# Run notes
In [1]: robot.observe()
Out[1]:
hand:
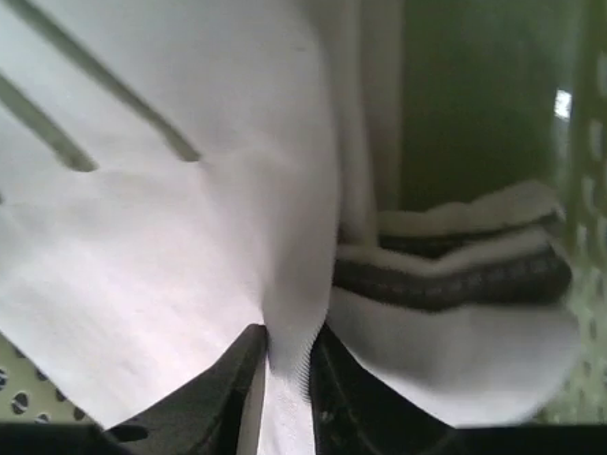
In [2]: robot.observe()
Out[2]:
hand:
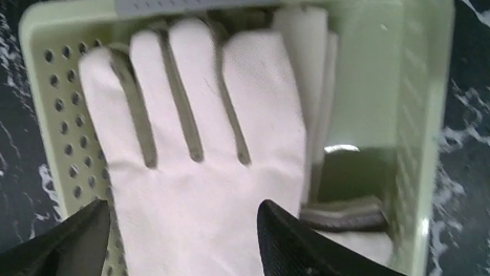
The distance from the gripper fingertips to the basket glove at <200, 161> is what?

roughly 11 centimetres

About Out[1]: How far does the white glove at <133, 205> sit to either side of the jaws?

left 4 centimetres

